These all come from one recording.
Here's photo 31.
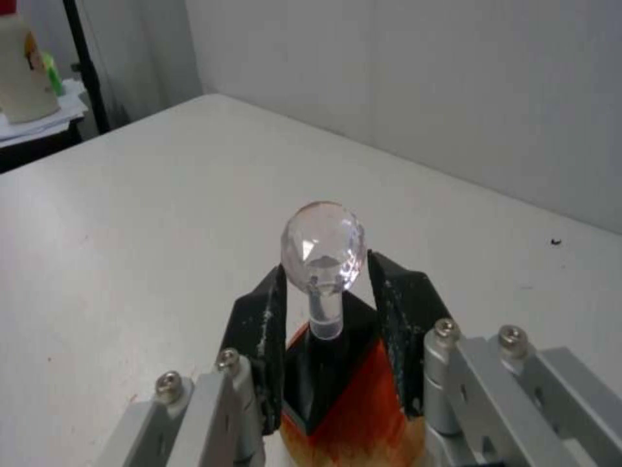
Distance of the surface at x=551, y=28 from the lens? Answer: Approximately 22 cm.
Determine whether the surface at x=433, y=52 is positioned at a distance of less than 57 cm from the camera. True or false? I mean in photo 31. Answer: True.
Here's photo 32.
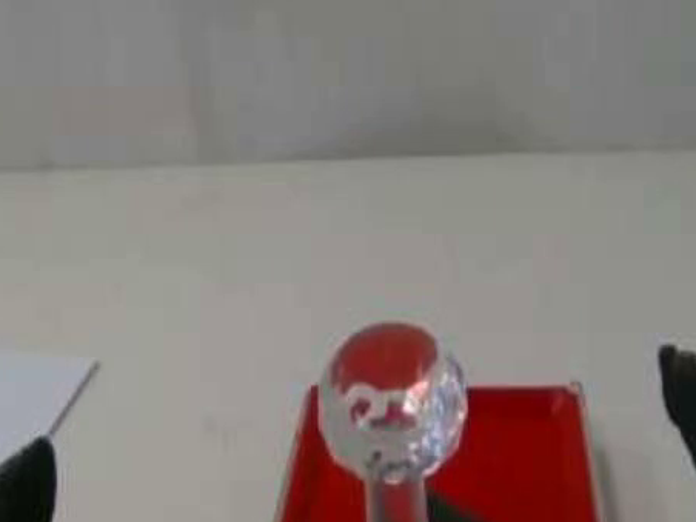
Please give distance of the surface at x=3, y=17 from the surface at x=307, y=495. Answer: Approximately 33 cm.
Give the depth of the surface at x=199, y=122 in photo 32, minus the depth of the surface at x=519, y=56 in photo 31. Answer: 21 cm.
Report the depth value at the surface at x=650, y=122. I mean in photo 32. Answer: Approximately 41 cm.
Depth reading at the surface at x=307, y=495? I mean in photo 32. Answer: Approximately 22 cm.
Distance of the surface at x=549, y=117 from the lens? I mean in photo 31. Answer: Approximately 23 cm.
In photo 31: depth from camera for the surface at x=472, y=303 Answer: Approximately 19 cm.
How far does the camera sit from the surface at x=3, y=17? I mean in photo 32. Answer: Approximately 44 cm.
